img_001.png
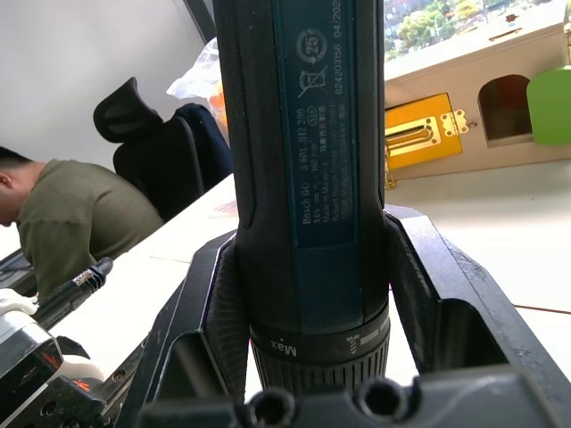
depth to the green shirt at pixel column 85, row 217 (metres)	0.822
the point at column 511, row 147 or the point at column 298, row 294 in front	point at column 298, row 294
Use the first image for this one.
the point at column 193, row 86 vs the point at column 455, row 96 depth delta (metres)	0.279
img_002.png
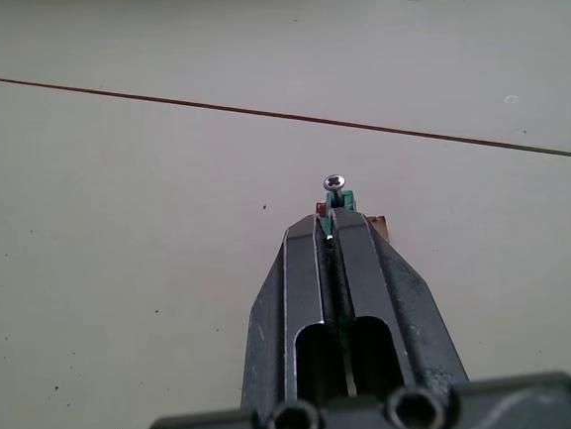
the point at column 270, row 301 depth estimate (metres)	0.069
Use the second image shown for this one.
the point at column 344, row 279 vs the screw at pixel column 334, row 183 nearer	point at column 344, row 279
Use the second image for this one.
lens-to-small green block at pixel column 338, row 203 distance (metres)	0.102
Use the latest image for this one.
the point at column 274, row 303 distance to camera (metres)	0.068
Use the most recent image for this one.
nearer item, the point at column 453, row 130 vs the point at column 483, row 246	point at column 483, row 246
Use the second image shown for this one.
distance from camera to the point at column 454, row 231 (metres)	0.114
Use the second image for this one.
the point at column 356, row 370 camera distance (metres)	0.063
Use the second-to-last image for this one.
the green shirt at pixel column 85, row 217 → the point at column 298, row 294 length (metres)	0.889
